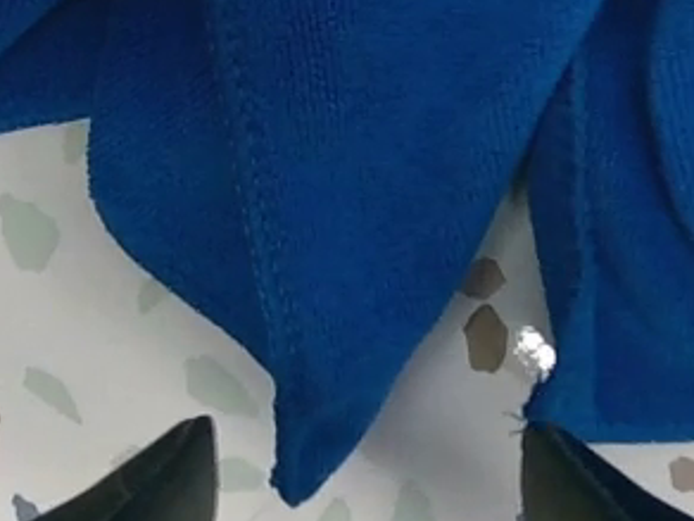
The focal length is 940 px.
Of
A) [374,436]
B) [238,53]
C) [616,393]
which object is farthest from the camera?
[374,436]

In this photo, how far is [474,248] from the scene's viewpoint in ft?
0.520

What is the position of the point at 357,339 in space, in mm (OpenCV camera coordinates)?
(2, 13, 157)

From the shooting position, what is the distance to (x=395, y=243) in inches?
6.06

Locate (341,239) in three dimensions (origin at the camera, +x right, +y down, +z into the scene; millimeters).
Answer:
(-1, -3, 151)

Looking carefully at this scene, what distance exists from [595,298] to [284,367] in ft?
0.177

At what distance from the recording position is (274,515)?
19.6 cm

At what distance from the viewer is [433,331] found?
178 mm

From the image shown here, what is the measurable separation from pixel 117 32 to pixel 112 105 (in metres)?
0.012

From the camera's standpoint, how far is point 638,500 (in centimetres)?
10.4

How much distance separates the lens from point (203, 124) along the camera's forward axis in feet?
0.500

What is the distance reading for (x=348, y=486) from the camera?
0.191 meters

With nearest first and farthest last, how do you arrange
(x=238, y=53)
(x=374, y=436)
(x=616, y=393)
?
(x=238, y=53), (x=616, y=393), (x=374, y=436)

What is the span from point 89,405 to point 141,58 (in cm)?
7.6

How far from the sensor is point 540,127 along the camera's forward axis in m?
0.150

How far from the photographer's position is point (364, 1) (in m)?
0.138

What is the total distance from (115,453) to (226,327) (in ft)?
0.146

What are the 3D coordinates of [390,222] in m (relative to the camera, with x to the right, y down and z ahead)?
(0.007, -0.006, 0.152)

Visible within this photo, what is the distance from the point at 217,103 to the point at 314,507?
0.292 ft

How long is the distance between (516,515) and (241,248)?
0.082 meters

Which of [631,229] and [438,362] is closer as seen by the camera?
[631,229]

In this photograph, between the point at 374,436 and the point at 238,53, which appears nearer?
the point at 238,53

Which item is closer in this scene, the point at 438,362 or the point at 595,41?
the point at 595,41
